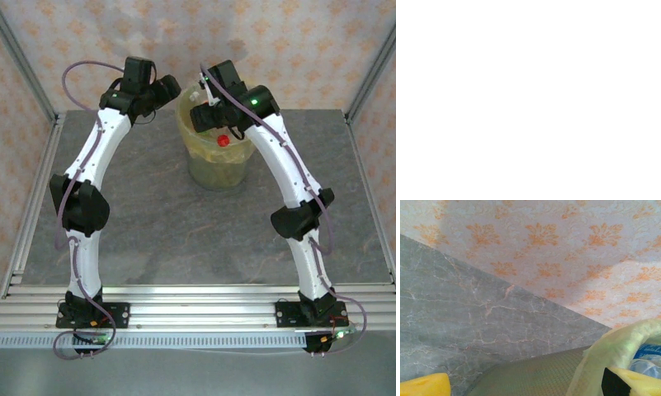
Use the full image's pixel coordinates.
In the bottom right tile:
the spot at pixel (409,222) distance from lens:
12.1 inches
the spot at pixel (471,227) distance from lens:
12.1 inches
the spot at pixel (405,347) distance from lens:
11.3 inches
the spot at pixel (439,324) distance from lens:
12.8 inches
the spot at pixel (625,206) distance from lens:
9.9 inches
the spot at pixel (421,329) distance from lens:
12.1 inches
